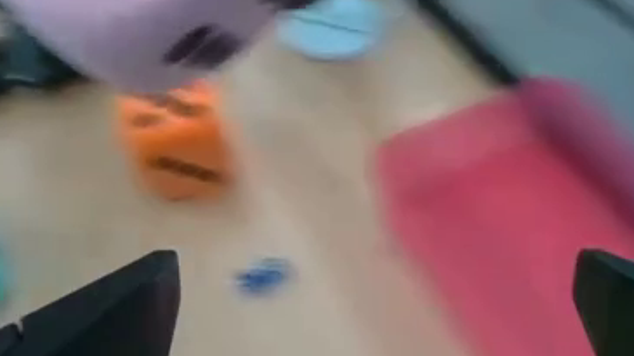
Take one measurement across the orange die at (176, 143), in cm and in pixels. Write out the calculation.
Physical size ≈ 7.2 cm
Edges: (130, 152), (223, 135)
Size in pixels = √((223 - 130)² + (152 - 135)²) = 95 px
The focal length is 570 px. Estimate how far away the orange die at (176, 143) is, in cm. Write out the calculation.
Distance from the camera = focal length × physical size / size in pixels = 570 × 7.2 / 95 = 43.2 cm
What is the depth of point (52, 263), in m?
0.452
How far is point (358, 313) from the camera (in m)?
0.420
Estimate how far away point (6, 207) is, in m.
0.485
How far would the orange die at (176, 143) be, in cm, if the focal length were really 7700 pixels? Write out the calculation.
Distance from the camera = focal length × physical size / size in pixels = 7700 × 7.2 / 95 = 583.6 cm
